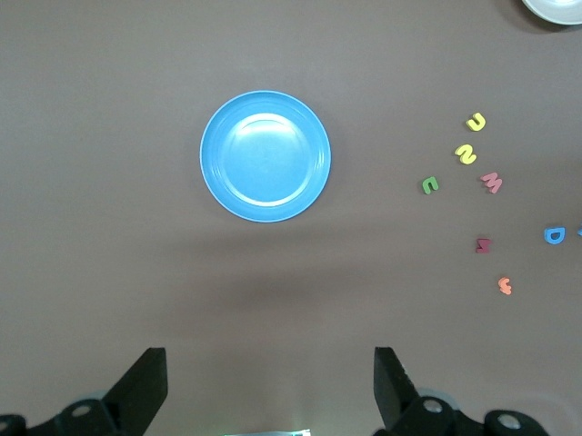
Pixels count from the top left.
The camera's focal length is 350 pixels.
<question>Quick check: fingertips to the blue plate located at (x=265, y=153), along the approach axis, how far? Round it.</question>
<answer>40 centimetres</answer>
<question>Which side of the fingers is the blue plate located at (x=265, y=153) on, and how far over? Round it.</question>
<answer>left 3 centimetres</answer>
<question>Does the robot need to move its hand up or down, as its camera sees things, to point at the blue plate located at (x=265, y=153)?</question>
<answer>up</answer>
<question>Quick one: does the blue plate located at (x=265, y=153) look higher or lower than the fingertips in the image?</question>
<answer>higher</answer>
